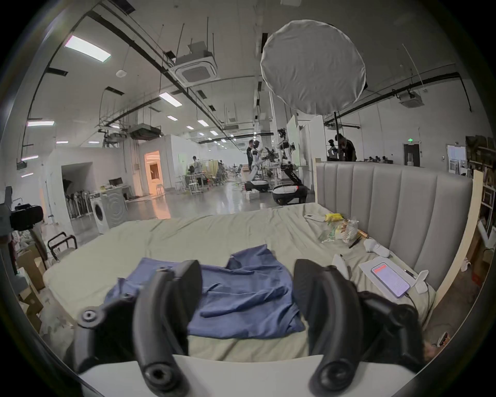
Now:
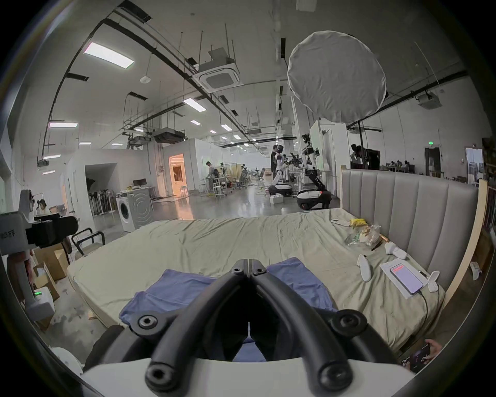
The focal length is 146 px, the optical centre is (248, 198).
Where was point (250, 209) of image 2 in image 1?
[228, 206]
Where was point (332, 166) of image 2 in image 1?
[309, 160]
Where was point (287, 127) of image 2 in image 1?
[265, 122]
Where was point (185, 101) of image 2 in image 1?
[161, 95]
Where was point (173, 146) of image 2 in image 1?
[149, 143]
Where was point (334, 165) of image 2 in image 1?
[311, 160]
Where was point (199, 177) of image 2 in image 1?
[175, 175]
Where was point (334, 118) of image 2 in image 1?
[309, 110]
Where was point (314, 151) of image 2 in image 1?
[289, 146]
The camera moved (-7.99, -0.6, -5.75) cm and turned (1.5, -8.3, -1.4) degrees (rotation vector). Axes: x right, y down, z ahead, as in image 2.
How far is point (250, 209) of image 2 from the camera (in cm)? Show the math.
In image 1: (228, 206)
Lens distortion: small
Corrected for the turn = (228, 206) rotated by (-1.5, 8.3, 1.4) degrees = (249, 210)
Disparity in x = 249 - 250 = -1 px, too small to triangulate
Depth by eye: about 353.1 cm
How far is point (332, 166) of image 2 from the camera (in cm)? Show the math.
In image 1: (309, 160)
Lens distortion: too large to triangulate
Depth by eye: about 333.6 cm
